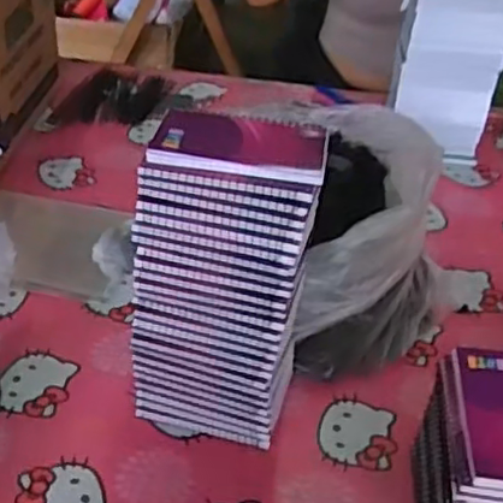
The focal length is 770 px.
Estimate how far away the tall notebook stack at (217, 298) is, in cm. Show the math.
Endpoints: (242, 115), (178, 427)
Actual span ≈ 28.0 cm
Apparent span = √((242 - 178)² + (427 - 115)²) = 318 px
Distance = focal length · actual span / apparent span = 770 · 28.0 / 318 = 67.8 cm
